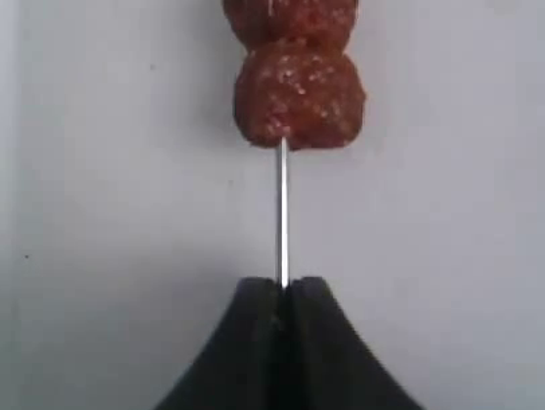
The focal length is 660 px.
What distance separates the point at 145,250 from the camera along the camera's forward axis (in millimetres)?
166

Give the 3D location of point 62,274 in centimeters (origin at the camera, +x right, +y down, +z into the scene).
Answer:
(-5.6, 1.9, 18.1)

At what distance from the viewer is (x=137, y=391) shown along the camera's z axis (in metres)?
0.17

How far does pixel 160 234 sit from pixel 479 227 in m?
0.08

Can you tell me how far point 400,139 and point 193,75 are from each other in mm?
54

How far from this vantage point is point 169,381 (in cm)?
16.4

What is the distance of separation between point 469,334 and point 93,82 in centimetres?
11.1

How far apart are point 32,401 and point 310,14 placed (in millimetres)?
138

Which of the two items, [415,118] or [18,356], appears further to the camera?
[18,356]

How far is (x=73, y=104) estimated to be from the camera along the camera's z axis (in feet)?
0.58

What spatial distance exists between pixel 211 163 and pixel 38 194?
2.35 inches

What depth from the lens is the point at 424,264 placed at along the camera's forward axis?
13.0cm

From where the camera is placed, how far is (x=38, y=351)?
18.7cm

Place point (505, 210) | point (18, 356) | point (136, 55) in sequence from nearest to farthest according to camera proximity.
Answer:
point (505, 210)
point (136, 55)
point (18, 356)

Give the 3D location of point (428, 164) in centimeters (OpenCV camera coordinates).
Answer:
(3.1, -0.8, 12.9)

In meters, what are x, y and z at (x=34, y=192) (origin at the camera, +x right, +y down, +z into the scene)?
(-0.066, -0.004, 0.186)

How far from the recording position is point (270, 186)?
0.15m

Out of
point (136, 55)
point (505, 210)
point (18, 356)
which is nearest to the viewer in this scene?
point (505, 210)

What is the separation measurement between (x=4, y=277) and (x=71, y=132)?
0.157 ft

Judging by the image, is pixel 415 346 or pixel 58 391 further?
pixel 58 391

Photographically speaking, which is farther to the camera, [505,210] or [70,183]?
[70,183]

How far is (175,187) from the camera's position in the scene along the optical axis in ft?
0.53

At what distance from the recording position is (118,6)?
0.17 metres
